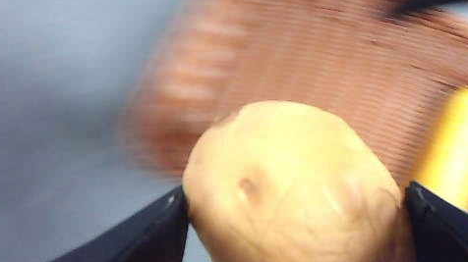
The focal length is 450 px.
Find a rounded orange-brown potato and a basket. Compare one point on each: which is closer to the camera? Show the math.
Rounded orange-brown potato: pixel (301, 214), depth ≈ 10.2 cm
Basket: pixel (384, 92), depth ≈ 39.8 cm
Compare the depths: 10.2 < 39.8
Closer to the camera: rounded orange-brown potato
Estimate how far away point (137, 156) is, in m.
0.430
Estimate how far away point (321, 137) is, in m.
0.117
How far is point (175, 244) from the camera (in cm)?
11.9
